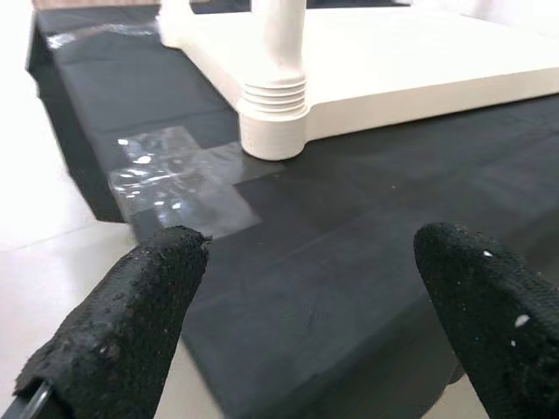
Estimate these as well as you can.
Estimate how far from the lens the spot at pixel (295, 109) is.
roughly 26.4 cm
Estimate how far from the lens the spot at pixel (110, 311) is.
roughly 6.0 cm
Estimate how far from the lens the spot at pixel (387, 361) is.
roughly 18.6 cm
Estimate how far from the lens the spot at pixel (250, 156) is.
roughly 28.7 cm
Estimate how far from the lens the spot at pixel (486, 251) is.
roughly 7.7 cm
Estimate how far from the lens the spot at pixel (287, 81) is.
roughly 25.1 cm
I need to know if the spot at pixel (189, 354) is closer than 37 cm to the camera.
yes
